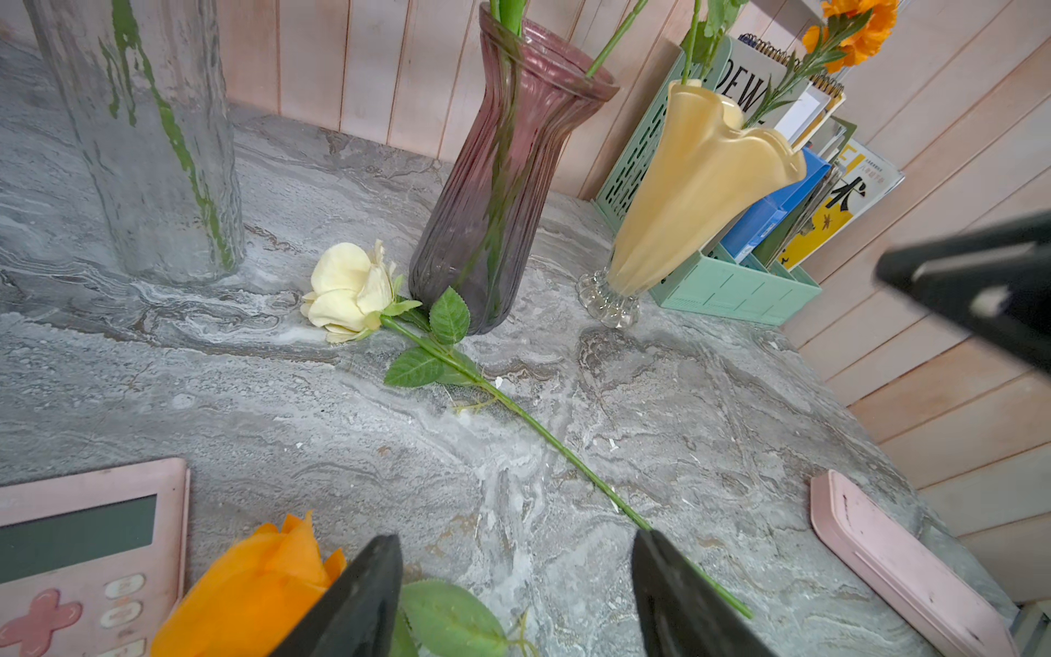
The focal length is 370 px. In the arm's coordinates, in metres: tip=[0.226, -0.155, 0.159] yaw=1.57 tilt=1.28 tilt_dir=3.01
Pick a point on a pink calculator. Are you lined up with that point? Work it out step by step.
Pink calculator: pixel (93, 530)
Where the gripper would land, going straight down: (417, 627)
Gap right in the picture ≈ -0.147 m
Gap up in the picture ≈ 0.027 m
Picture right, in the arm's axes = (cos(yaw), sin(yaw)) = (cos(1.57), sin(1.57)) = (0.001, 1.000)
Picture up, in the arm's axes = (-sin(yaw), cos(yaw)) = (-1.000, 0.001)
Move = gap right × picture right + gap up × picture up = -0.147 × (0.001, 1.000) + 0.027 × (-1.000, 0.001) = (-0.027, -0.147) m
Goal = tip + move = (0.226, -0.155) + (-0.027, -0.147) = (0.199, -0.302) m
Length of the move = √((-0.027)² + (-0.147)²) = 0.149 m
Lined up (within 0.02 m)? 0.149 ≥ 0.02, so no
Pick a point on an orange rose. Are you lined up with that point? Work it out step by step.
Orange rose: pixel (257, 592)
Where the gripper would land, going straight down: (417, 627)
Gap right in the picture ≈ -0.067 m
Gap up in the picture ≈ 0.002 m
Picture right, in the arm's axes = (cos(yaw), sin(yaw)) = (cos(1.57), sin(1.57)) = (0.001, 1.000)
Picture up, in the arm's axes = (-sin(yaw), cos(yaw)) = (-1.000, 0.001)
Move = gap right × picture right + gap up × picture up = -0.067 × (0.001, 1.000) + 0.002 × (-1.000, 0.001) = (-0.002, -0.067) m
Goal = tip + move = (0.226, -0.155) + (-0.002, -0.067) = (0.224, -0.222) m
Length of the move = √((-0.002)² + (-0.067)²) = 0.067 m
Lined up (within 0.02 m)? 0.067 ≥ 0.02, so no
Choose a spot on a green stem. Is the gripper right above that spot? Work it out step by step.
Green stem: pixel (392, 324)
Where the gripper would land, going straight down: (417, 627)
Gap right in the picture ≈ -0.052 m
Gap up in the picture ≈ 0.180 m
Picture right, in the arm's axes = (cos(yaw), sin(yaw)) = (cos(1.57), sin(1.57)) = (0.001, 1.000)
Picture up, in the arm's axes = (-sin(yaw), cos(yaw)) = (-1.000, 0.001)
Move = gap right × picture right + gap up × picture up = -0.052 × (0.001, 1.000) + 0.180 × (-1.000, 0.001) = (-0.180, -0.052) m
Goal = tip + move = (0.226, -0.155) + (-0.180, -0.052) = (0.046, -0.207) m
Length of the move = √((-0.180)² + (-0.052)²) = 0.187 m
Lined up (within 0.02 m)? 0.187 ≥ 0.02, so no
